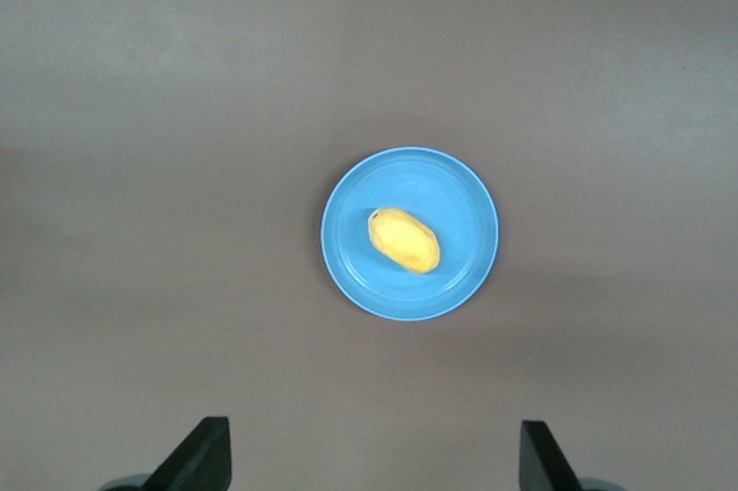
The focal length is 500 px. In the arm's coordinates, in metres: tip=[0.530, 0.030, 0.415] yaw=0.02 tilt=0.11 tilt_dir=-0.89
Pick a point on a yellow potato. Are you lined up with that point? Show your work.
Yellow potato: pixel (399, 234)
Spot straight below the gripper: (374, 239)
Gap right in the picture ≈ 0.025 m
Gap up in the picture ≈ 0.006 m
Picture right, in the arm's axes = (cos(yaw), sin(yaw)) = (cos(0.02), sin(0.02)) = (1.000, 0.020)
Picture up, in the arm's axes = (-sin(yaw), cos(yaw)) = (-0.020, 1.000)
Move = gap right × picture right + gap up × picture up = 0.025 × (1.000, 0.020) + 0.006 × (-0.020, 1.000) = (0.025, 0.007) m
Goal = tip + move = (0.530, 0.030) + (0.025, 0.007) = (0.555, 0.037) m
Distance to move = √(0.025² + 0.007²) = 0.026 m
Lined up (within 0.02 m)? 0.026 ≥ 0.02, so no
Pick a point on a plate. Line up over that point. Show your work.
Plate: pixel (418, 180)
Spot straight below the gripper: (374, 239)
Gap right in the picture ≈ 0.050 m
Gap up in the picture ≈ 0.059 m
Picture right, in the arm's axes = (cos(yaw), sin(yaw)) = (cos(0.02), sin(0.02)) = (1.000, 0.020)
Picture up, in the arm's axes = (-sin(yaw), cos(yaw)) = (-0.020, 1.000)
Move = gap right × picture right + gap up × picture up = 0.050 × (1.000, 0.020) + 0.059 × (-0.020, 1.000) = (0.049, 0.060) m
Goal = tip + move = (0.530, 0.030) + (0.049, 0.060) = (0.579, 0.090) m
Distance to move = √(0.049² + 0.060²) = 0.077 m
Lined up to begin with (within 0.02 m)? 0.077 ≥ 0.02, so no
